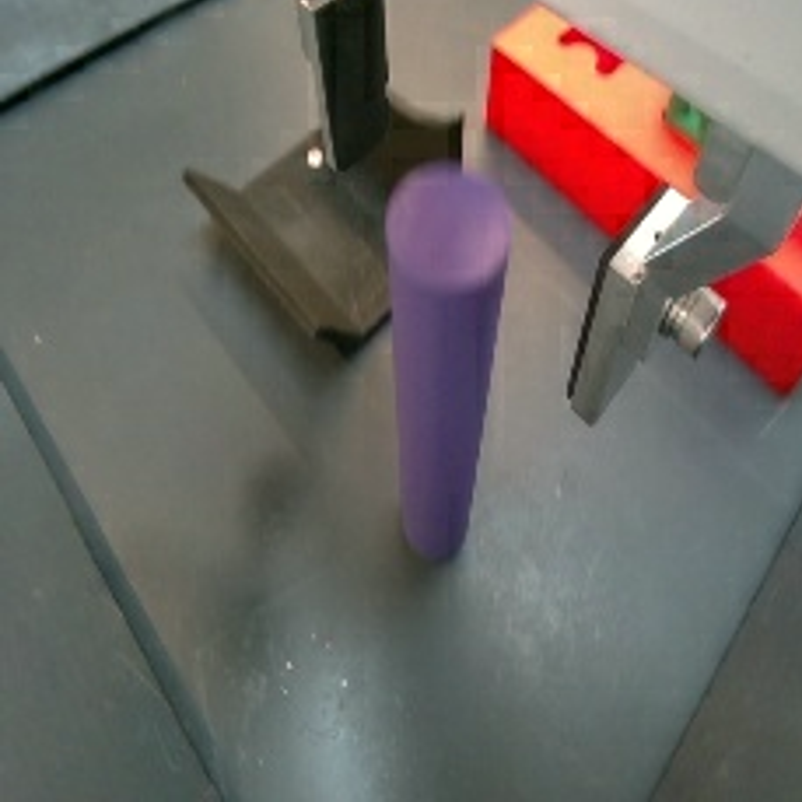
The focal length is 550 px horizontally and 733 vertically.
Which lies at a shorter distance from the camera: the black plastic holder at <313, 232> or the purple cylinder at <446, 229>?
The purple cylinder.
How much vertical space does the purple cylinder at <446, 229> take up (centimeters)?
15.0 cm.
